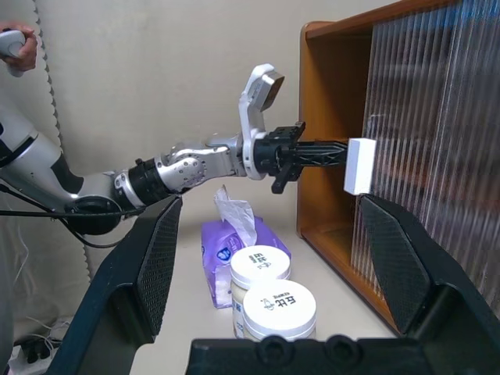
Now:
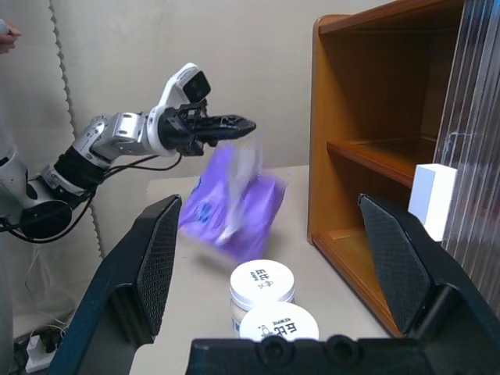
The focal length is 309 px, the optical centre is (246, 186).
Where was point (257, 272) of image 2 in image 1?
[255, 255]
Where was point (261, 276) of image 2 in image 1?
[259, 259]
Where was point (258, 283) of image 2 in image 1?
[256, 264]
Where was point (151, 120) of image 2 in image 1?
moved
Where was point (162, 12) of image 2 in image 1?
[148, 17]
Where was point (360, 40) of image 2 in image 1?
[343, 44]
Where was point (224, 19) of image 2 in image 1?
[210, 26]
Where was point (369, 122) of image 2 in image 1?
[352, 120]
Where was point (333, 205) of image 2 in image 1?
[320, 199]
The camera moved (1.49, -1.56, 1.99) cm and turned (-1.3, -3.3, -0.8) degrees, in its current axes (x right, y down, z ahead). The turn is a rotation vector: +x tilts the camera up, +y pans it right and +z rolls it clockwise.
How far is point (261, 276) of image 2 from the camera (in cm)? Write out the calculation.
In image 1: (259, 259)
Lens distortion: small
Corrected for the turn = (259, 259) rotated by (1.3, 3.3, 0.8) degrees = (276, 252)
Disparity in y = 252 - 276 = -24 px
Pixels from centre = 252 - 186 = 66 px
Depth = (focal length · move down - pixels from centre · move ahead) / disparity = (309 · (-1.56) - 66 · 1.99) / (-24) = (-482.04 - 131.34) / (-24) = -613.38 / (-24) = 25.6 cm
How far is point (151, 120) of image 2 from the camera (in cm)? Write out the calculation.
In image 1: it moved, so can't triangulate
Depth ≈ 38.4 cm
